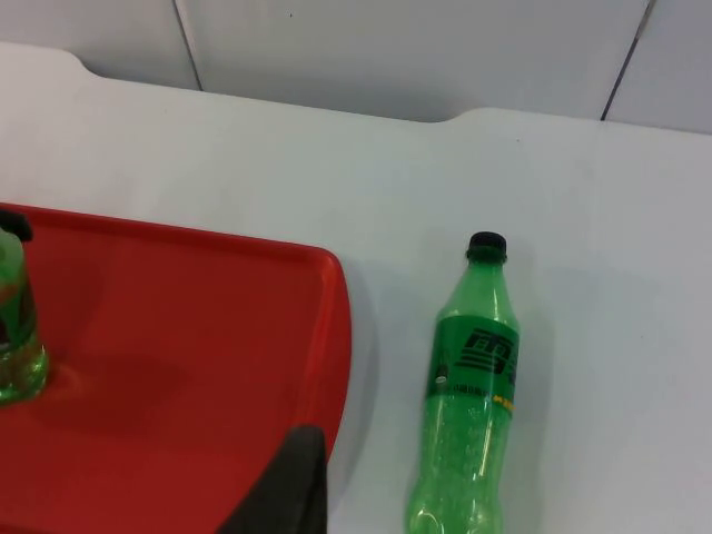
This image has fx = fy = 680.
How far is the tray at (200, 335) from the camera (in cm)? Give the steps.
Physical size ~ 23.0 cm
Edge pixels: (50, 368), (349, 368)
Size in the image = 349 - 50 = 299 px
Depth = focal length * physical size / size in the image = 680 * 23.0 / 299 = 52.3 cm
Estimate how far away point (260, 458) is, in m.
0.488
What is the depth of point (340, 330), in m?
0.523
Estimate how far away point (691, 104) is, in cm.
59.6
